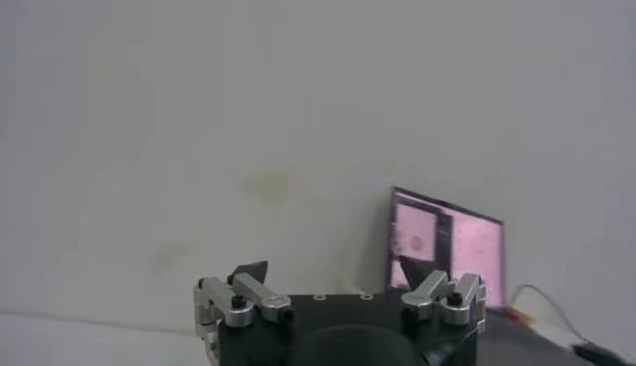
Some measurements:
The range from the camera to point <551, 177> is 957 millimeters.
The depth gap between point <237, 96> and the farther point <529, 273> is 253 millimeters.
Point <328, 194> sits 739 millimeters from the camera.
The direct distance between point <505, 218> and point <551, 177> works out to 212 millimeters.
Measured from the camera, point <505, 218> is 899 millimeters away.
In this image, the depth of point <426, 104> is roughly 822 millimeters.
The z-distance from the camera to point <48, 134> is 560 millimeters.
